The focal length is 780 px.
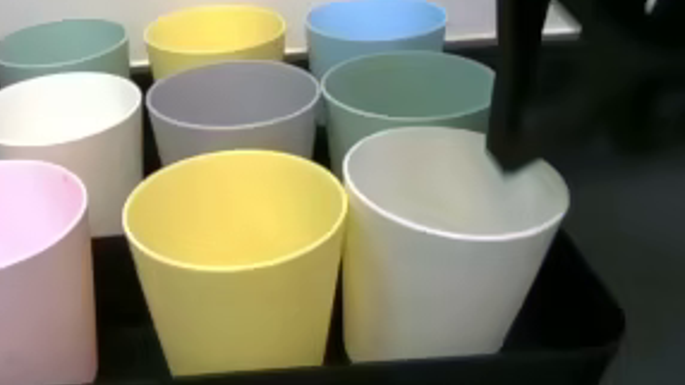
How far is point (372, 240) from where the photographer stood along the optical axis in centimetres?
24.7

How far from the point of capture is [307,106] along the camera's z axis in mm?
334

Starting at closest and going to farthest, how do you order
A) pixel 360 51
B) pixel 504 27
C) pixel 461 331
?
pixel 504 27 → pixel 461 331 → pixel 360 51

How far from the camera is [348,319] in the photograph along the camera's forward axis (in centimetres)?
27.5

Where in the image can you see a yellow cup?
[233, 254]

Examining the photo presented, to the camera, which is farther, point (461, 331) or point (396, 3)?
point (396, 3)

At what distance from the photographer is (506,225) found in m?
0.279

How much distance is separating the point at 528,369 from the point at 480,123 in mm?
106

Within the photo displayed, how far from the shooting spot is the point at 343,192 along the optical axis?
0.251 m

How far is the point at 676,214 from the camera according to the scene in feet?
1.378

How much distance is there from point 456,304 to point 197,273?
0.273 ft

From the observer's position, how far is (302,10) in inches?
18.88

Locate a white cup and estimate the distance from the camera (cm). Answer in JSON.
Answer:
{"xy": [441, 254], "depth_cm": 24.0}

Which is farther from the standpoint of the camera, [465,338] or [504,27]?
[465,338]

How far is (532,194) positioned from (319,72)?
0.561 ft

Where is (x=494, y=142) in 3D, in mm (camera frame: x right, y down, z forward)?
(46, -15, 256)

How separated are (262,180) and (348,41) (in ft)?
0.450

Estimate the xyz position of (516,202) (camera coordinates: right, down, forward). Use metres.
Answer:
(0.057, 0.004, 0.276)

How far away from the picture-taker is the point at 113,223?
34.8 centimetres
